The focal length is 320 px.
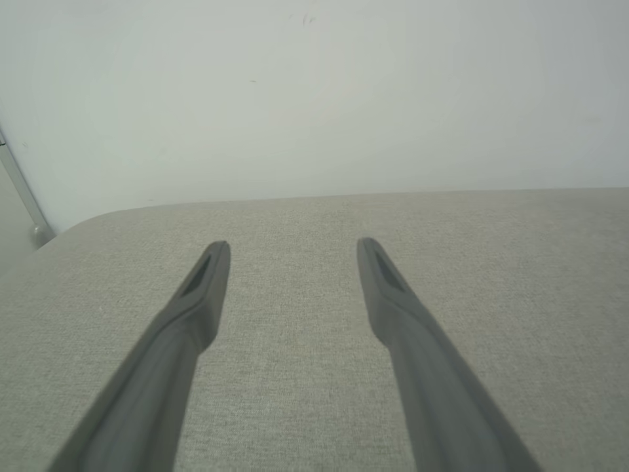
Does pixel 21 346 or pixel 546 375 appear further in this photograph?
pixel 21 346

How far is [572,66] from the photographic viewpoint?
553 mm

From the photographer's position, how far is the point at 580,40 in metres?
0.533

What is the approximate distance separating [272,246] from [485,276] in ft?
0.717

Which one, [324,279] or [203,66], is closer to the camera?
[324,279]

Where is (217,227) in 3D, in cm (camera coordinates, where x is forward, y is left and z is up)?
(42.2, 12.7, 1.1)

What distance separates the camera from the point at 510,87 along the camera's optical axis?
575 millimetres

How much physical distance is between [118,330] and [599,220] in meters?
0.528

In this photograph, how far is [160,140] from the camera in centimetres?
64.4

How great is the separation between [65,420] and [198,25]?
0.593 m

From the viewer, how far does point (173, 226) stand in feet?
1.438

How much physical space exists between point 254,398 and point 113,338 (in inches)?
5.46

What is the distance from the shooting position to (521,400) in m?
0.204

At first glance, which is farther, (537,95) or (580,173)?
(580,173)

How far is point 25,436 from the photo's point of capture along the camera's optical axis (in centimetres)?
20.0

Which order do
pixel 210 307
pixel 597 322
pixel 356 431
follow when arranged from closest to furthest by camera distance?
pixel 210 307 < pixel 356 431 < pixel 597 322

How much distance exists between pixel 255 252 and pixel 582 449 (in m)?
0.302

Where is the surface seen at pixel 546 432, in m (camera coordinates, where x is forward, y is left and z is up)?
(0.188, -0.138, -0.117)

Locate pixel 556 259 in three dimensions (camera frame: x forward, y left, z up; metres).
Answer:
(0.314, -0.239, -0.024)

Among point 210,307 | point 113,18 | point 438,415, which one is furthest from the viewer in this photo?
point 113,18

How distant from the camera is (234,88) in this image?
589 millimetres

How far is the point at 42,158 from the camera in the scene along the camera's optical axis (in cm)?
67.4

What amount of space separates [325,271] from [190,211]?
27.0cm
